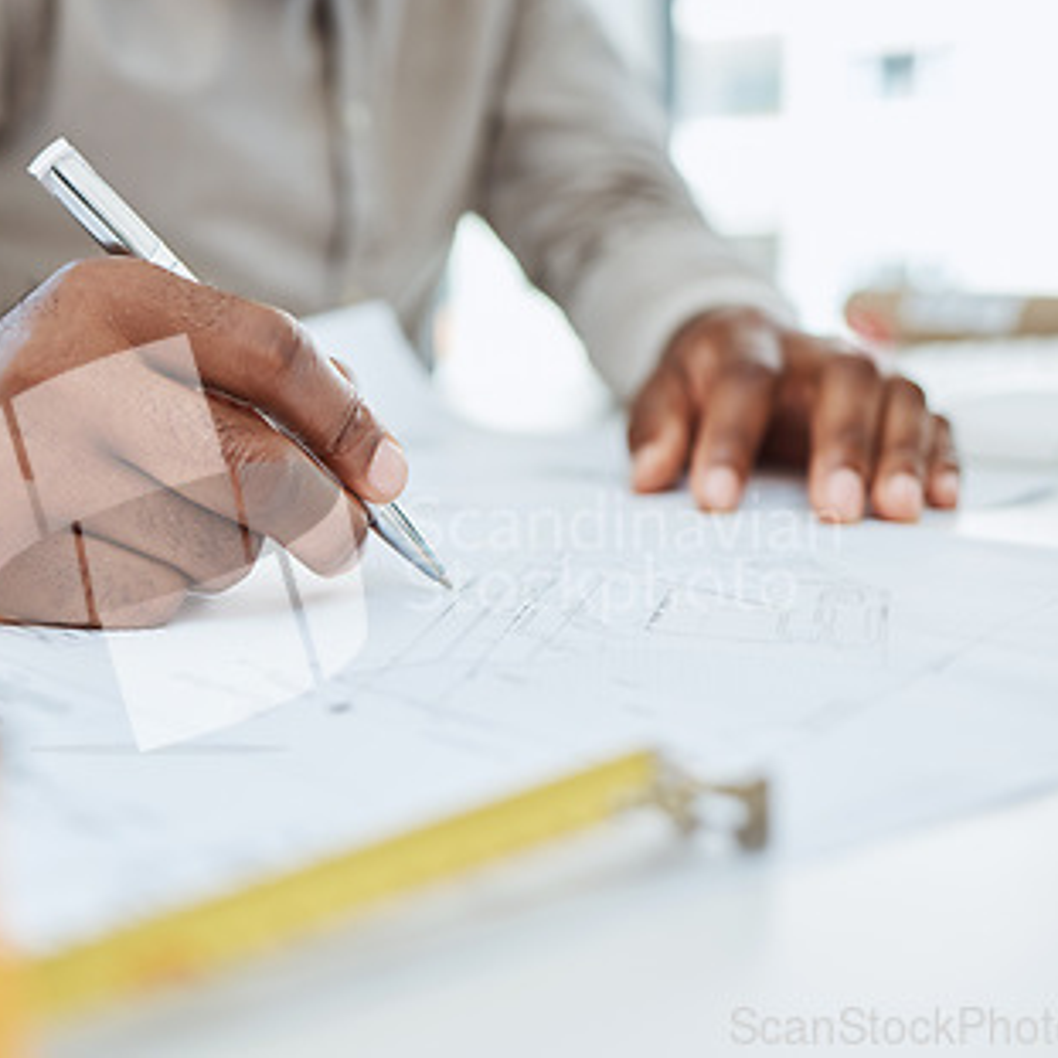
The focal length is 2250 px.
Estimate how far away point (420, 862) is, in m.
0.345
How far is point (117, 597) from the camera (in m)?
0.477
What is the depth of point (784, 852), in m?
0.367
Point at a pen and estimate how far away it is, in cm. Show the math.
Pixel: (158, 253)
Edges: (45, 151), (450, 586)
Span in pixels = √((450 − 45)² + (586 − 151)²) = 594 px
Actual span ≈ 13.0 cm
Distance = focal length × actual span / span in pixels = 2250 × 13.0 / 594 = 49.2 cm
